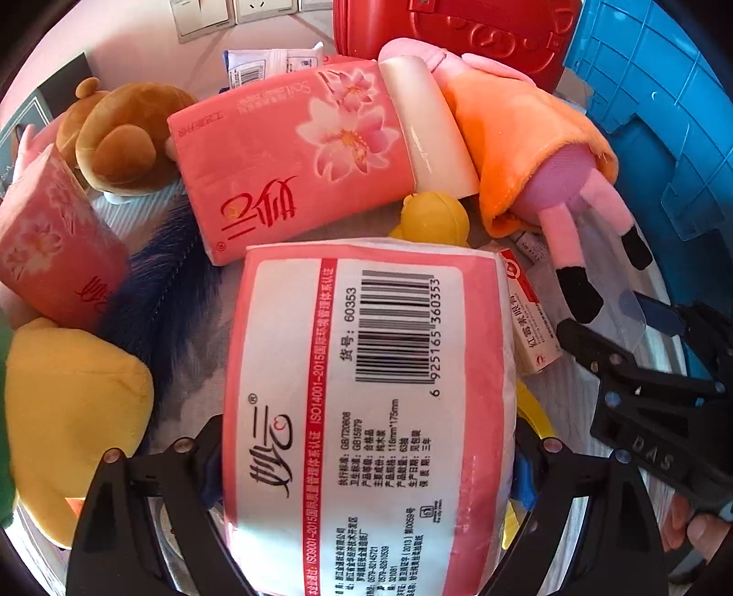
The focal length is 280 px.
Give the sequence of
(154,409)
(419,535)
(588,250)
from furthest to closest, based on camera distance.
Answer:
(588,250) > (154,409) > (419,535)

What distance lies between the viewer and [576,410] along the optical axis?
0.266 feet

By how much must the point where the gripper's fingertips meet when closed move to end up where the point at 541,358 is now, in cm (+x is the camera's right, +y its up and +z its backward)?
(6.0, 1.8, 4.9)

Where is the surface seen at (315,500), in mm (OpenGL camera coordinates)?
(-7, -29, -35)

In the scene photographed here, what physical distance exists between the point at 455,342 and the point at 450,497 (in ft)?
0.081

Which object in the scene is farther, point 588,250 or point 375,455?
point 588,250

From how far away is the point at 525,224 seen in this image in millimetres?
104

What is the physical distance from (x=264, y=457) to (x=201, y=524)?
0.015 meters

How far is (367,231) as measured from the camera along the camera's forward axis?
104 millimetres

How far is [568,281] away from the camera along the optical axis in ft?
0.263

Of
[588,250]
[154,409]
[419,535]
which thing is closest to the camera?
[419,535]

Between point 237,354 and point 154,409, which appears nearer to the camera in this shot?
point 237,354

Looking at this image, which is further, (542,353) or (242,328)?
(542,353)

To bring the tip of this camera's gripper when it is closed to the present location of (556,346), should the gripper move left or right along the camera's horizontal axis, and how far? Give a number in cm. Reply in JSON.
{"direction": "right", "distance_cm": 6.9}

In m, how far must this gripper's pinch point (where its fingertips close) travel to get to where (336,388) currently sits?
0.093

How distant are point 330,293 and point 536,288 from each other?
93mm

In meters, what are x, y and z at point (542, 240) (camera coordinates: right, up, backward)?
(0.081, 0.032, -0.108)

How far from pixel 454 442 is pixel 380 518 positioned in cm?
1.6

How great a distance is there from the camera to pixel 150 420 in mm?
74

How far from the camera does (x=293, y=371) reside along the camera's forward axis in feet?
0.135

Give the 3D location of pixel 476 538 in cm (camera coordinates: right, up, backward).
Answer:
(1.8, -3.7, -3.2)

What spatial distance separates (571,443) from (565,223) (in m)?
0.084

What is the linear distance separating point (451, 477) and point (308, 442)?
2.2cm

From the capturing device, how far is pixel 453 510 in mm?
34

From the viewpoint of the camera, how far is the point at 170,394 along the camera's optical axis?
3.09 inches

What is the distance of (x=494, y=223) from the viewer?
0.333 ft
